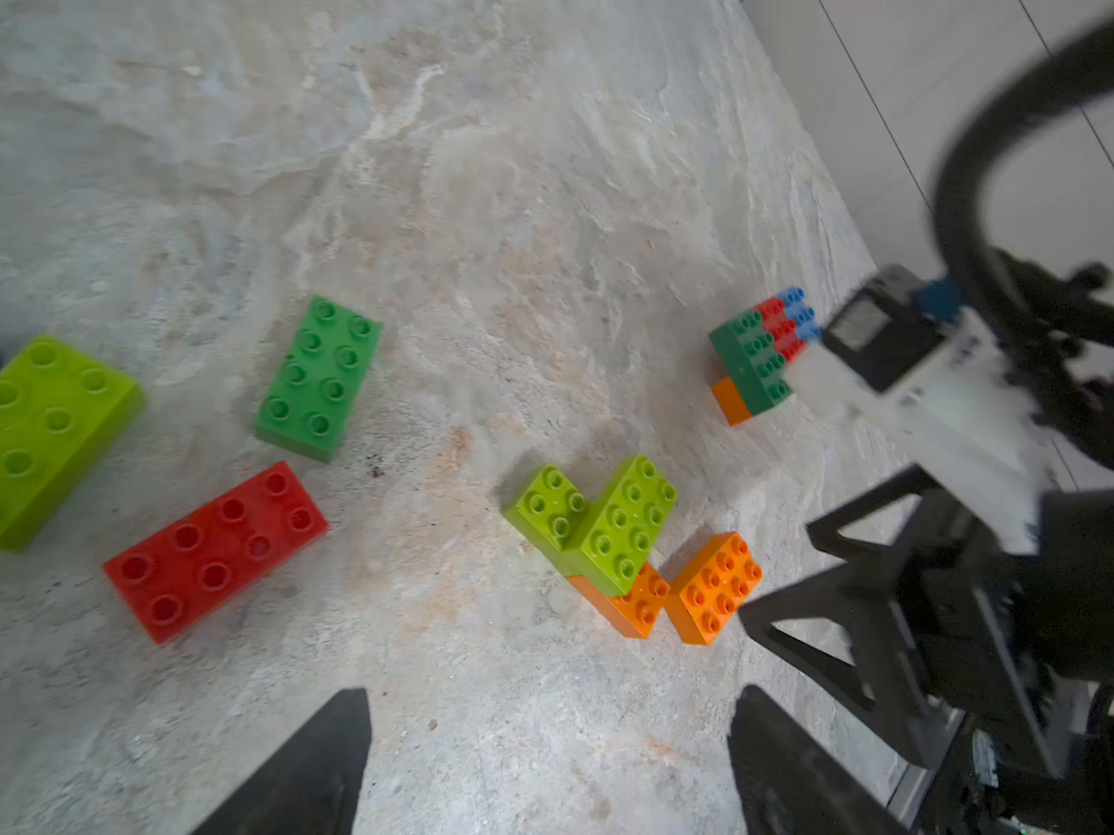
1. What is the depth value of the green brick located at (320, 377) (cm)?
Roughly 20.0 centimeters
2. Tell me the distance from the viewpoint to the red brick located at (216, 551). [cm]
Roughly 16.7 centimeters
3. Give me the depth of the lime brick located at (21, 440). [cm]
Roughly 15.1 centimeters
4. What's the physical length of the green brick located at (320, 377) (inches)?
Roughly 2.5 inches
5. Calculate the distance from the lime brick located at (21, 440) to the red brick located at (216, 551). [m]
Roughly 0.066 meters
